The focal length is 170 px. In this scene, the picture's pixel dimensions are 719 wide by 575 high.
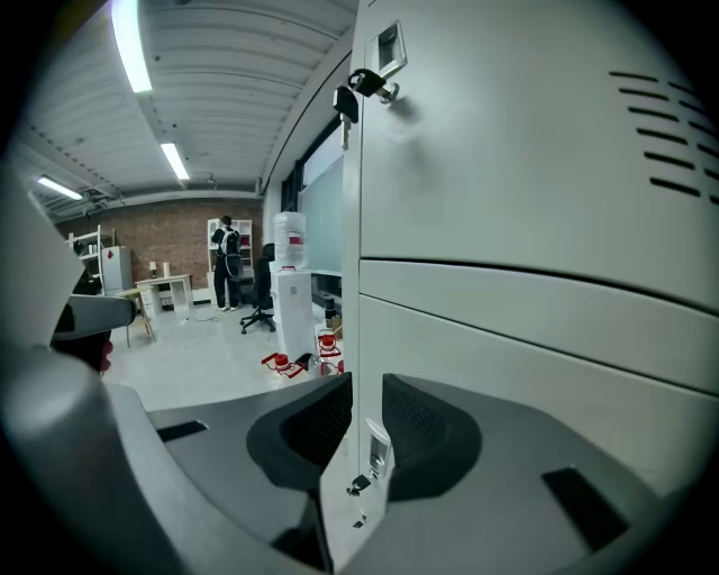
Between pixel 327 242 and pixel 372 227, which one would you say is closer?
pixel 372 227

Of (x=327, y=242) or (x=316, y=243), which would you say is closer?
(x=327, y=242)

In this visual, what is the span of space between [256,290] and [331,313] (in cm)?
133.3

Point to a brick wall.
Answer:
[169,225]

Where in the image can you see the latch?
(376, 449)

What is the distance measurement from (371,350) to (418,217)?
0.118m

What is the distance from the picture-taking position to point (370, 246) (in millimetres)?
136

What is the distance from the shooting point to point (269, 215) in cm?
310.1

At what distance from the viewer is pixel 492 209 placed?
65 mm

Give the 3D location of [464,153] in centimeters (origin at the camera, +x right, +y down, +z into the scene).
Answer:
(5.4, -7.4, 6.8)

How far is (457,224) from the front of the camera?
0.080m

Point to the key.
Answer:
(360, 90)

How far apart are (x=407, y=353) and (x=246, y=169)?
4.372m

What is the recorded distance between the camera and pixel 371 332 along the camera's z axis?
14.9 cm

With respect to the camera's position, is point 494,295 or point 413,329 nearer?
point 494,295

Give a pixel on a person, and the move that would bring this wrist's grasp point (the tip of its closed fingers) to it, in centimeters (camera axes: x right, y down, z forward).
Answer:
[228, 264], offset (-256.2, -56.2, 260.8)

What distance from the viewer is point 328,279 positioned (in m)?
2.183

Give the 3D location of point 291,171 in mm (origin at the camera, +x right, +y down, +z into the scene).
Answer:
(-1368, -2279, 2687)

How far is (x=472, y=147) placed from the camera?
6.4cm

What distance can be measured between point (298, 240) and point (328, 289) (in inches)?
39.42

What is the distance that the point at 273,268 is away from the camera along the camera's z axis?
1374mm
